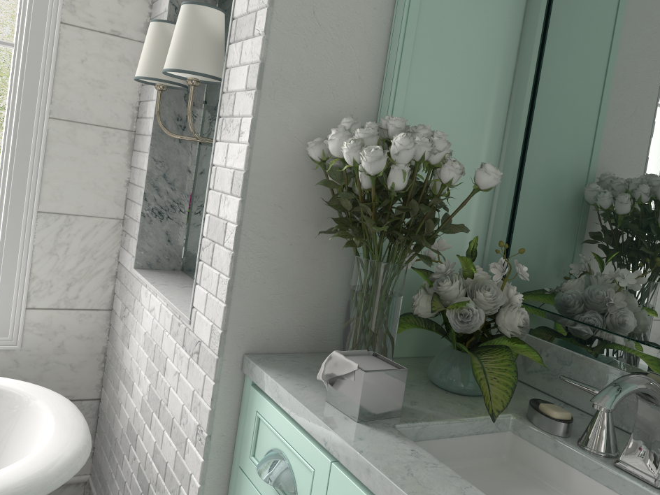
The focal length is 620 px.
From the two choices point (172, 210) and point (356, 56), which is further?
point (172, 210)

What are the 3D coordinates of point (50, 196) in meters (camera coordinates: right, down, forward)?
(-1.09, -0.20, 2.41)

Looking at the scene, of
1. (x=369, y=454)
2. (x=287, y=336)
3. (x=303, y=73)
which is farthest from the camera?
(x=287, y=336)

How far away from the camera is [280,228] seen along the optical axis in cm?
159

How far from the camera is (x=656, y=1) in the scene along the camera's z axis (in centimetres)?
146

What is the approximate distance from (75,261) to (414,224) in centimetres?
160

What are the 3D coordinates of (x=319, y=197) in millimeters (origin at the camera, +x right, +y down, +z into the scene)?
(-27, -132, 1628)

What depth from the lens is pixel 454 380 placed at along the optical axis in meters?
1.53

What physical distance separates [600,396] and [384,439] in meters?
0.40

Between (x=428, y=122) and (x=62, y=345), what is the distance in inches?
69.5

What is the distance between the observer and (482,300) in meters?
1.49

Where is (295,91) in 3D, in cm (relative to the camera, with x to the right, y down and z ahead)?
(-9, -39, 154)

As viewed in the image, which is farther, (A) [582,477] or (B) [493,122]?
(B) [493,122]

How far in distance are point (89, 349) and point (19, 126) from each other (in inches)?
37.0

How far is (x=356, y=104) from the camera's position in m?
1.63

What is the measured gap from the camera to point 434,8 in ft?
5.36

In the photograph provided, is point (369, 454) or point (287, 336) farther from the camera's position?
point (287, 336)

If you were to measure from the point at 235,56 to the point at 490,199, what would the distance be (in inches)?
33.5

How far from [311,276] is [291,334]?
0.16 meters

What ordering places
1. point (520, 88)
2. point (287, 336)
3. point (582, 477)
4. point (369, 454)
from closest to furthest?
point (369, 454) → point (582, 477) → point (287, 336) → point (520, 88)

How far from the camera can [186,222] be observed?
7.92 ft

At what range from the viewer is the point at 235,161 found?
5.11ft

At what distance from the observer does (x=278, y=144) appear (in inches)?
60.7
